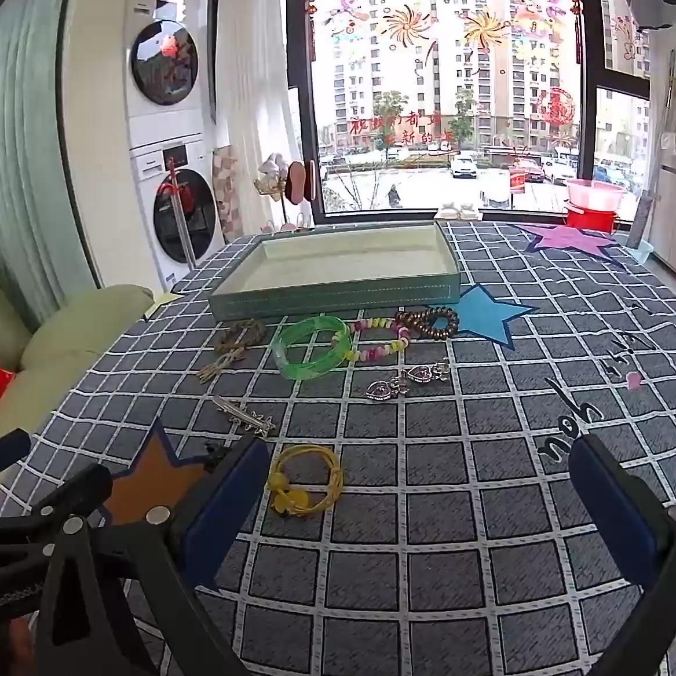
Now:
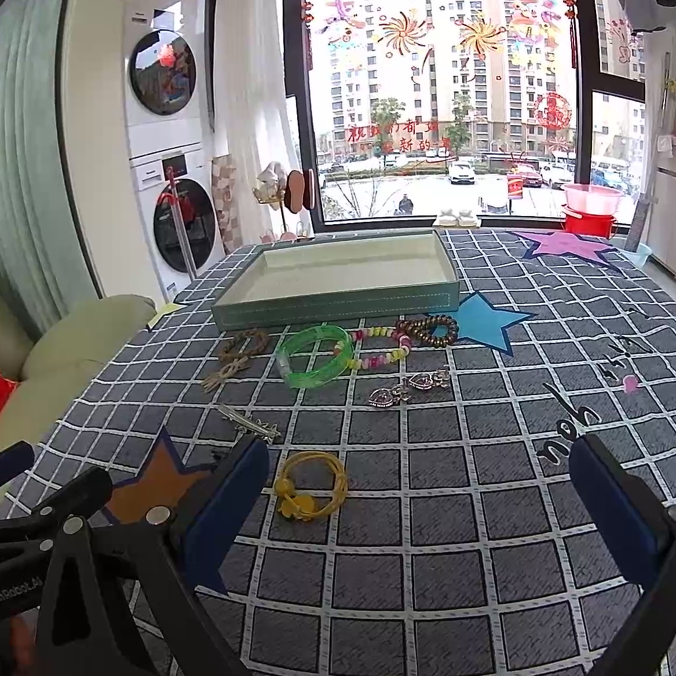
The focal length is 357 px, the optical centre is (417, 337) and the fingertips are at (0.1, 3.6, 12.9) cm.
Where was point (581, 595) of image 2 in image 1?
[582, 597]
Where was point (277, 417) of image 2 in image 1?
[272, 409]
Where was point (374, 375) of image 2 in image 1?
[372, 367]
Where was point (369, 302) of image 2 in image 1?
[369, 293]
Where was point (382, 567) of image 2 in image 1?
[377, 566]
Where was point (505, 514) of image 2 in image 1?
[505, 512]
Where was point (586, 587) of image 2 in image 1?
[587, 589]
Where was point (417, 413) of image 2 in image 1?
[416, 406]
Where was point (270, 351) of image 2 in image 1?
[267, 342]
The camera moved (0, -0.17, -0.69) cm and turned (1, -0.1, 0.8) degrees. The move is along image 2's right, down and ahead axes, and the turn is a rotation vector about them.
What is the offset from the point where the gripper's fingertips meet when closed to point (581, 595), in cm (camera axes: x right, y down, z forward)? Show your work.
In image 1: (582, 597)
Lens distortion: too large to triangulate
Estimated depth ≈ 13.6 cm
Right of the camera ≈ 8.7 cm
Down from the camera ≈ 13.6 cm
Offset = (right, down, depth) - fingertips = (8.7, 13.6, 13.6) - (0.1, 3.6, 12.9) = (8.6, 10.0, 0.7) cm
Between the fingers? no
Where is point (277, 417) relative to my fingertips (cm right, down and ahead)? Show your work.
In image 1: (272, 409)
Lens distortion: small
Without the rotation = (272, 409) rotated by (-1, 0.1, -0.8) degrees = (273, 417)
Disparity in x = 273 - 277 = -4 px, too small to triangulate
Estimated depth ≈ 26.3 cm
Right of the camera ≈ -11.1 cm
Down from the camera ≈ 6.4 cm
Offset = (right, down, depth) - fingertips = (-11.1, 6.4, 26.3) - (0.1, 3.6, 12.9) = (-11.2, 2.8, 13.4) cm
Between the fingers? no
